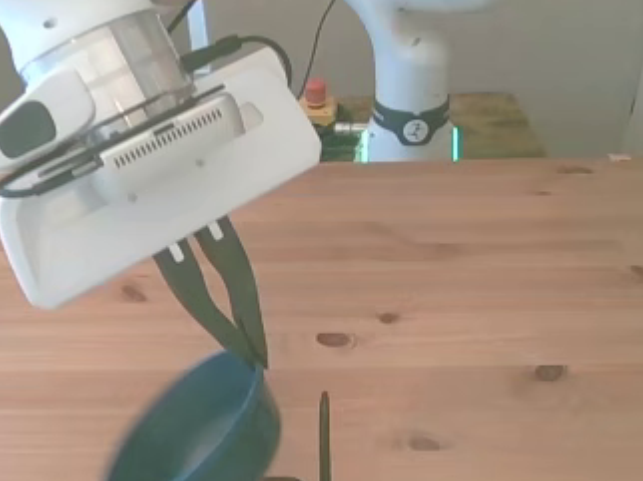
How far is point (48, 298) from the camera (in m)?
0.434
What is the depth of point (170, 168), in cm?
45.7
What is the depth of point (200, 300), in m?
0.473
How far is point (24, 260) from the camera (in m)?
0.426
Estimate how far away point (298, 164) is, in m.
0.487
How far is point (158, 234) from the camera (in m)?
0.456
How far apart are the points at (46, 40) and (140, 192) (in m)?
0.097
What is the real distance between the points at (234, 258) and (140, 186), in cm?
7.3
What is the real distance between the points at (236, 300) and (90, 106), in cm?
14.7
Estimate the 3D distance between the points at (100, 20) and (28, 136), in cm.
7.2
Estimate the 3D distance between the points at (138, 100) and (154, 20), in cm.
5.2
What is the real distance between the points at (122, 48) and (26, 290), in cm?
14.2
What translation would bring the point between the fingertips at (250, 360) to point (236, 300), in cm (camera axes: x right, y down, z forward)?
-0.8, -4.0, -1.7
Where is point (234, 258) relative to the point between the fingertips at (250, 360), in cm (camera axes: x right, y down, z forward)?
-0.9, -6.6, -1.8
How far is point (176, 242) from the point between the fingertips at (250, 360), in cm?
9.2
